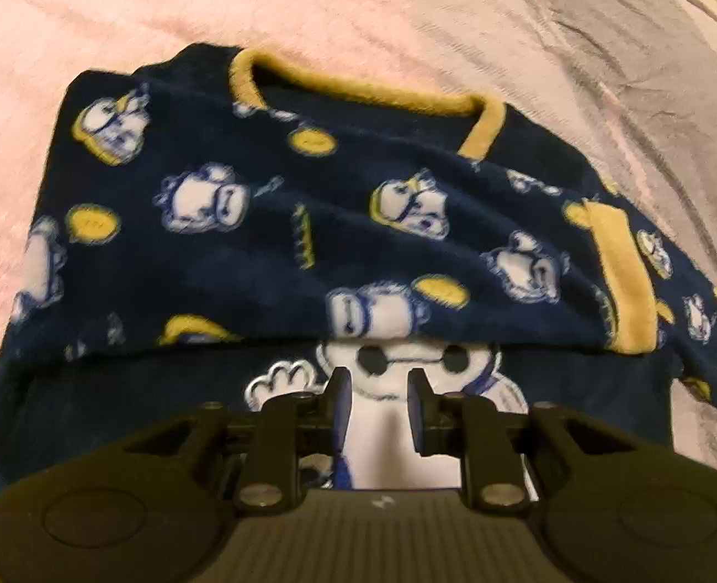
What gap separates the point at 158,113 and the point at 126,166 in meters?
0.041

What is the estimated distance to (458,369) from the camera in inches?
8.30

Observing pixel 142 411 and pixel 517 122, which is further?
pixel 517 122

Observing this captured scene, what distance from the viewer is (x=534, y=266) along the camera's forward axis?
242mm

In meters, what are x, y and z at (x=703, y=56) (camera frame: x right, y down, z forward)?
(0.554, -0.381, 0.404)

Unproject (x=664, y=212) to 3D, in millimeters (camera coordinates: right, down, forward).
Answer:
(353, -90, 374)

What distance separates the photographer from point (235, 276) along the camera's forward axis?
19.5 cm

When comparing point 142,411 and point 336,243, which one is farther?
point 336,243

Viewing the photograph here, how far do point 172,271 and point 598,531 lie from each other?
0.195m

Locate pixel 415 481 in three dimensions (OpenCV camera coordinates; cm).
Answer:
(2.5, 8.9, 17.7)

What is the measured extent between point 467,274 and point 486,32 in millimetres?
349

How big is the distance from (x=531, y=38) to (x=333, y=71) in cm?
30.8

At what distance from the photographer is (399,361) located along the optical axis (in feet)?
0.668

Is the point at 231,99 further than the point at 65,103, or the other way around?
the point at 231,99

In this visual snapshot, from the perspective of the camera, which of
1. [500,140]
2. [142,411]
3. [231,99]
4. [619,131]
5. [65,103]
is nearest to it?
[142,411]

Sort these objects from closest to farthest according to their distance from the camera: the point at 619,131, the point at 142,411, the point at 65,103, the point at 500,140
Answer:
the point at 142,411 → the point at 65,103 → the point at 500,140 → the point at 619,131

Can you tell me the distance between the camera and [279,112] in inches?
9.75

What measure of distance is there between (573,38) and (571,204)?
15.68 inches

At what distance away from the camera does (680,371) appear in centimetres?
26.4

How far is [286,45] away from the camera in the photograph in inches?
11.72

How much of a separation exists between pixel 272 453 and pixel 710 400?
0.409 meters

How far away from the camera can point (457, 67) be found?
0.350 m

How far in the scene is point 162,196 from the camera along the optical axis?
0.204 meters
